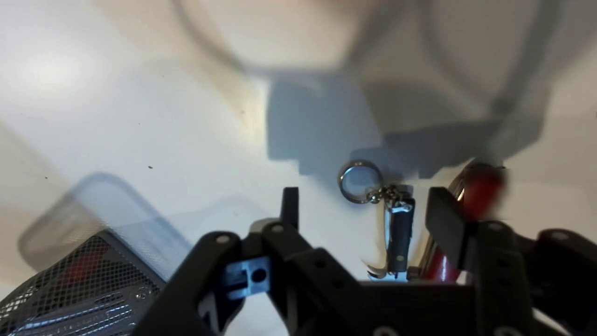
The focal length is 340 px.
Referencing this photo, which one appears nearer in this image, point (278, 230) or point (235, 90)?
point (278, 230)

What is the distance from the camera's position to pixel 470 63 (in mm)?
175

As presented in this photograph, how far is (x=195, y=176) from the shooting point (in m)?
0.204

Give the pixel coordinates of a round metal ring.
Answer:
(360, 181)

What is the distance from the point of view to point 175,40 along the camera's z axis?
177mm

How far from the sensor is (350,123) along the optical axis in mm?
189

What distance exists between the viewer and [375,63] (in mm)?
177

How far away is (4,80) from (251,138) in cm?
14.0

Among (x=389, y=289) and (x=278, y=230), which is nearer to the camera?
(x=389, y=289)

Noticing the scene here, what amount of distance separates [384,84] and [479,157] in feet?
0.230

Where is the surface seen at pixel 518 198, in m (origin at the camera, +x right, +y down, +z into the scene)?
(0.129, 0.017, 0.203)

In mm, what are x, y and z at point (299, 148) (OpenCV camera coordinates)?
(-1, -13, 197)

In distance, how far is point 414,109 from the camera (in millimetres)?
184

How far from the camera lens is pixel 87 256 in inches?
8.14

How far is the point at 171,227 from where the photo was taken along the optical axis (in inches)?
8.65

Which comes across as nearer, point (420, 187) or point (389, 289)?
point (389, 289)

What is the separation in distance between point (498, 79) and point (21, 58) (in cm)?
25.3

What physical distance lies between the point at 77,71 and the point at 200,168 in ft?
0.272
